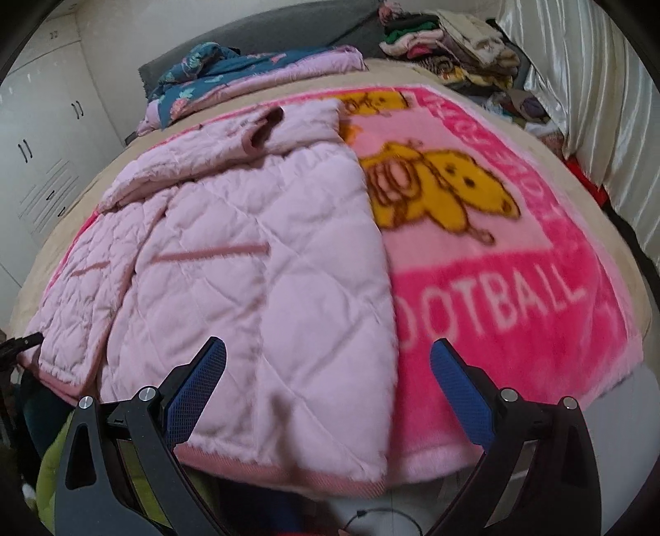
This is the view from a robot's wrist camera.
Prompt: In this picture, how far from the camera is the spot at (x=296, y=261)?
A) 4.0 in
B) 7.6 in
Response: B) 7.6 in

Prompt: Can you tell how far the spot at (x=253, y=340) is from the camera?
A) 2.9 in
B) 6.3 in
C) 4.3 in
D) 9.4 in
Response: B) 6.3 in

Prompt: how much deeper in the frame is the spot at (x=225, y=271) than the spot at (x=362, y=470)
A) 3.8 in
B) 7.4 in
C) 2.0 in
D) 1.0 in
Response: A) 3.8 in

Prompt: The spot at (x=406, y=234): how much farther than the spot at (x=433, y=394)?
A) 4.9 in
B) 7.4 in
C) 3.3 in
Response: C) 3.3 in

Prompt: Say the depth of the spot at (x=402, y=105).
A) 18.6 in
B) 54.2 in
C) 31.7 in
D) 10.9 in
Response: A) 18.6 in

